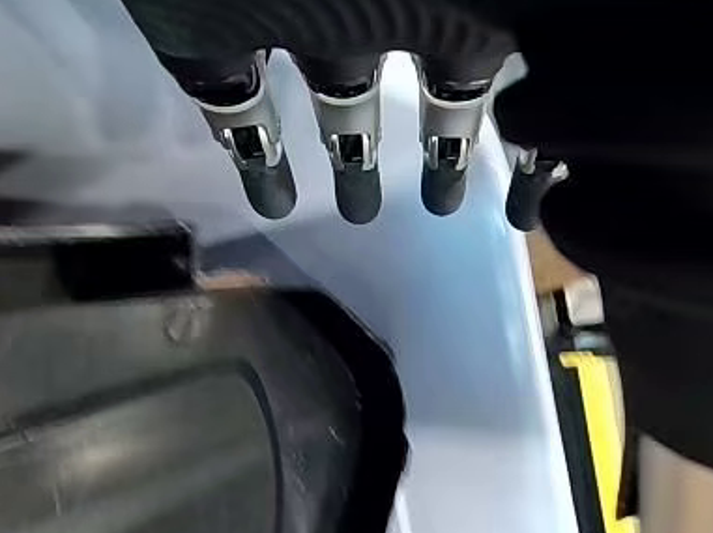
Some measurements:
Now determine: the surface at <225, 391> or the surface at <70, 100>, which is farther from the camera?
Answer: the surface at <70, 100>
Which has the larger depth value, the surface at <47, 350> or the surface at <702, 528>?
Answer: the surface at <47, 350>
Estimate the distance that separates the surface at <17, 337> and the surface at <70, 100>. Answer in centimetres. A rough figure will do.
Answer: approx. 10 centimetres
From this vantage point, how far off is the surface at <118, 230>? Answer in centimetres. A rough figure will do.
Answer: approx. 16 centimetres
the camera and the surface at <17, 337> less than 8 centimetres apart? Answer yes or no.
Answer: no
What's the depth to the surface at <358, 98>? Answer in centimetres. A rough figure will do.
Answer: approx. 14 centimetres
